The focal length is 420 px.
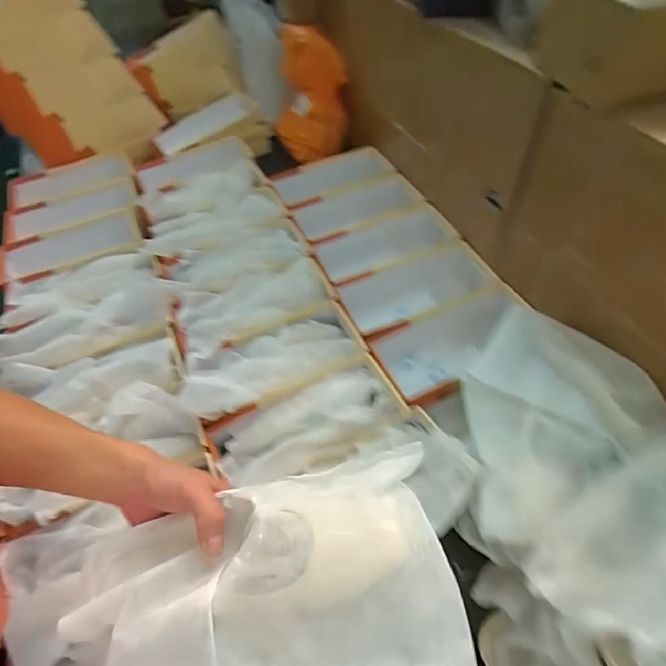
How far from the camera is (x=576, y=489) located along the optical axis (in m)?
0.44

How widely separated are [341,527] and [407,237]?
0.67 meters

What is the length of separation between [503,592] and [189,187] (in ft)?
3.19

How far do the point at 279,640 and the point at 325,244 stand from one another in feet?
2.31

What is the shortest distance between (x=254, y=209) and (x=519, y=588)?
0.79 meters

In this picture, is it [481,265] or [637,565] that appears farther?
[481,265]

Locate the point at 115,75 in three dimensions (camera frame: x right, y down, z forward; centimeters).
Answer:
(-52.2, -61.9, 100.0)

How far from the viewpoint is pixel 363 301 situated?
80.7 centimetres

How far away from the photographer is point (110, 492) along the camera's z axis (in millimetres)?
374

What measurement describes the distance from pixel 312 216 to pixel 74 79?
68.4 centimetres

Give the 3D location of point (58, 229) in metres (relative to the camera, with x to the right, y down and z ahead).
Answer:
(-0.625, -0.235, 0.949)

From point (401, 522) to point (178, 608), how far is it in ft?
0.59

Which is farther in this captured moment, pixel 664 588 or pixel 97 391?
pixel 97 391

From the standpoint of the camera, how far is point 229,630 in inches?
11.92

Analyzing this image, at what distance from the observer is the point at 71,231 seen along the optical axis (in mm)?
939

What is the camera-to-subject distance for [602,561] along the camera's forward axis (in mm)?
390

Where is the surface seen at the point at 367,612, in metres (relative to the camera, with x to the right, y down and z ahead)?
(0.025, 0.202, 0.301)

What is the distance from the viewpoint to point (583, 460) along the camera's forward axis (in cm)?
45.8

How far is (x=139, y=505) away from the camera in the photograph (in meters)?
0.36

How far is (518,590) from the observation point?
48.5cm

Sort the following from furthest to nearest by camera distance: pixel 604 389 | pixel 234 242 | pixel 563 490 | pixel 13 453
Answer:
1. pixel 234 242
2. pixel 604 389
3. pixel 563 490
4. pixel 13 453

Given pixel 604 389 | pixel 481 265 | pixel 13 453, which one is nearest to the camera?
pixel 13 453

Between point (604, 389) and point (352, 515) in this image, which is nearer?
point (352, 515)
